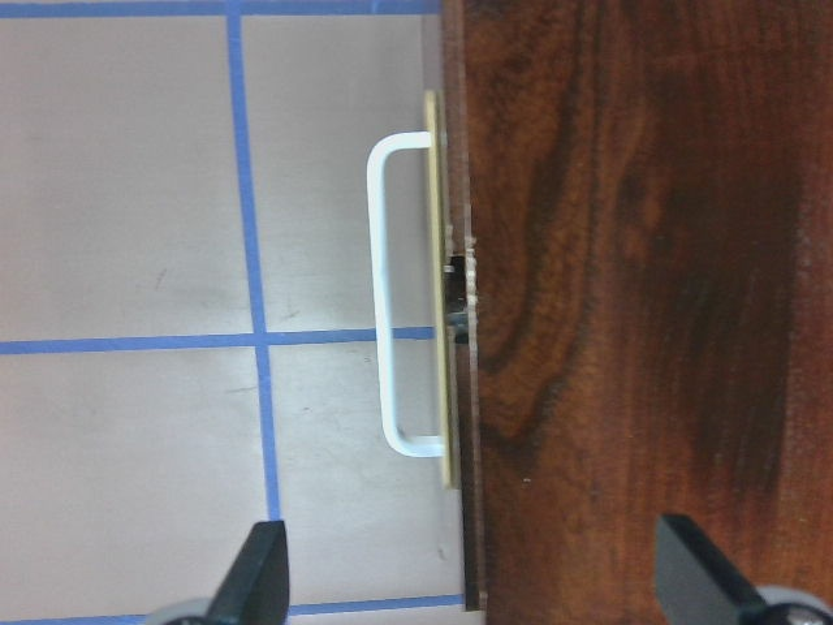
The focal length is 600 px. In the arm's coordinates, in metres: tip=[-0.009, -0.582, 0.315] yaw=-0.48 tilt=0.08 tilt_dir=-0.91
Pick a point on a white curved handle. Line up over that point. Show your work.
White curved handle: at (409, 445)
Spot straight below the gripper: (407, 328)
Gap right in the image ≈ -0.007 m
Gap up in the image ≈ -0.035 m
Image right, in the arm's axes = (cos(yaw), sin(yaw)) = (cos(-0.48), sin(-0.48)) = (0.887, -0.462)
Image up, in the arm's axes = (-sin(yaw), cos(yaw)) = (0.462, 0.887)
Move = gap right * image right + gap up * image up = -0.007 * (0.887, -0.462) + (-0.035) * (0.462, 0.887) = (-0.022, -0.028) m
Goal = tip + move = (-0.009, -0.582) + (-0.022, -0.028) = (-0.031, -0.610) m
Length of the move = sqrt((-0.022)^2 + (-0.028)^2) = 0.036 m
Lined up to begin with (within 0.02 m)? 0.036 >= 0.02, so no
